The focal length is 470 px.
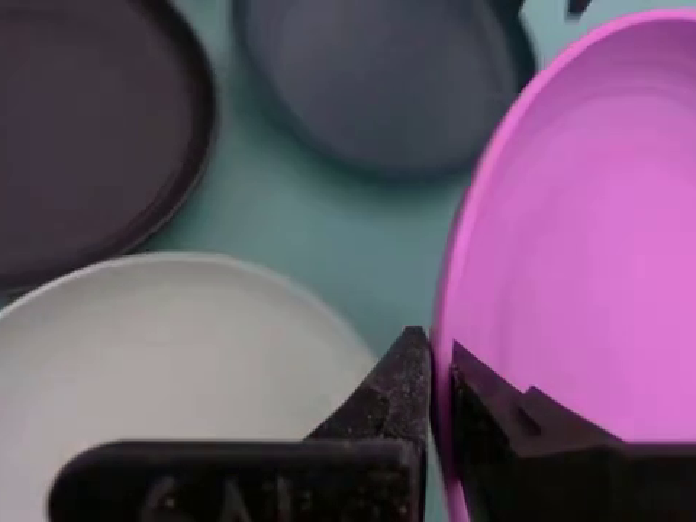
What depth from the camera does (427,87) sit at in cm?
30.2

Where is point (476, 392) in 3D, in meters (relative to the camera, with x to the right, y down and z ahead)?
(0.020, 0.021, 0.073)

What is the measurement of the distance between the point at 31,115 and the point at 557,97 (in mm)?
248

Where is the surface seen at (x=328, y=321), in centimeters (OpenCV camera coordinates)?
(-0.9, 2.9, 22.6)

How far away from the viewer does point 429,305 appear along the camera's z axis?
26.3 centimetres

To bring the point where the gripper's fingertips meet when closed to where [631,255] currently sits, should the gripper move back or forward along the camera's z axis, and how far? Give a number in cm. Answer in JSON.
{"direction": "forward", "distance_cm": 3.3}

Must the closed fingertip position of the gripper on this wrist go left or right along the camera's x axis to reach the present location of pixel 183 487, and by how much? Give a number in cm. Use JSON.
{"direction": "left", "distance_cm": 3.1}

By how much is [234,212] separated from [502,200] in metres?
0.167

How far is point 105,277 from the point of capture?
0.215 metres

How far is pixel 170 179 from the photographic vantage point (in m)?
0.248

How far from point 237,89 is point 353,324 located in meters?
0.150

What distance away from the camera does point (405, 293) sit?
0.862ft

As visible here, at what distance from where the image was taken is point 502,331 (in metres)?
0.124

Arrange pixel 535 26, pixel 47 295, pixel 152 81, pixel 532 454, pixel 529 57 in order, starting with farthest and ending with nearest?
pixel 535 26 > pixel 529 57 > pixel 152 81 > pixel 47 295 > pixel 532 454

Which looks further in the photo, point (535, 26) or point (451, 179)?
point (535, 26)

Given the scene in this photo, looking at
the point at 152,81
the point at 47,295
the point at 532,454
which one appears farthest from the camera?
the point at 152,81

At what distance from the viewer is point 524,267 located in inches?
5.05

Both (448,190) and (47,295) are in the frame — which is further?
(448,190)

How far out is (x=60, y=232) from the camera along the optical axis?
0.232 m

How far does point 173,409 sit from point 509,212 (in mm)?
173

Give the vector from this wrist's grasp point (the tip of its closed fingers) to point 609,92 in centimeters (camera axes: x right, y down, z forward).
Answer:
(5.8, -6.8, 2.4)

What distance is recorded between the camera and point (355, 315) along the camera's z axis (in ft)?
0.830

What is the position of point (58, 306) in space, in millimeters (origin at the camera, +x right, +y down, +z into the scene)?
(-124, 20, 211)

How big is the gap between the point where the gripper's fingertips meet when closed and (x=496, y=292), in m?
0.029

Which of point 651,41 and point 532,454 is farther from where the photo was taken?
point 651,41

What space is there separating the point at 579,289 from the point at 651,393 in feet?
0.142

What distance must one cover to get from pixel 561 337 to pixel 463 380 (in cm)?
6.8
